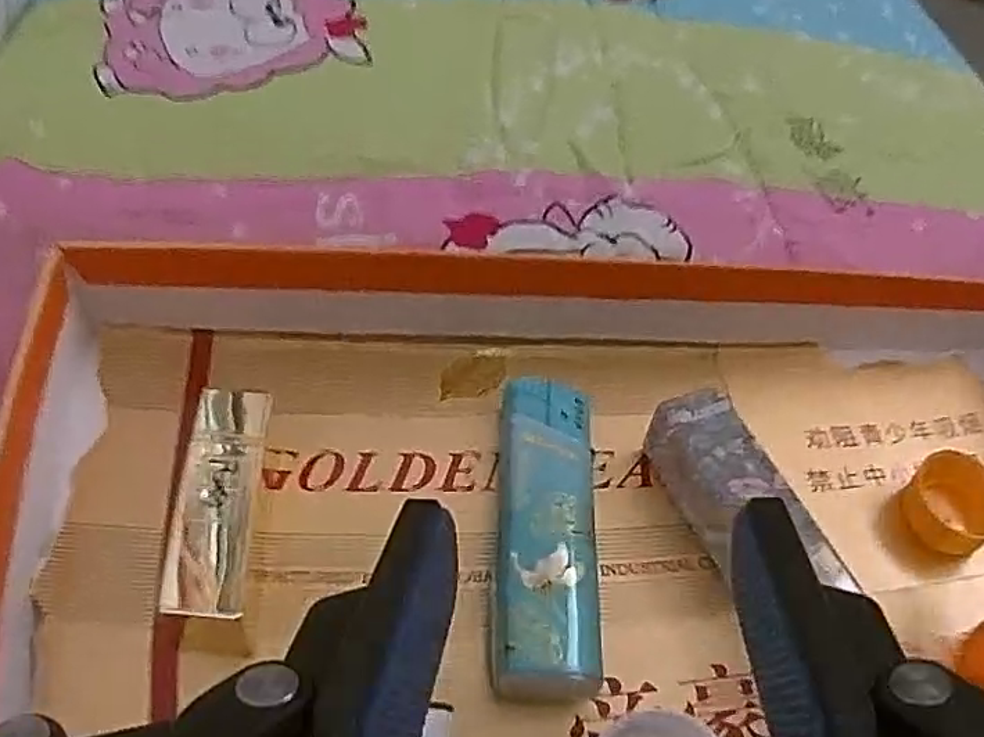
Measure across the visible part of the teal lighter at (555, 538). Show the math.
True span ≈ 2.2 cm
Opposite edges: (499, 538), (595, 538)
Apparent span = 595 - 499 = 96 px
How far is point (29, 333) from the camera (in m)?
0.166
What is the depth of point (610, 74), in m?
0.347
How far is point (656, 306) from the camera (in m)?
0.238
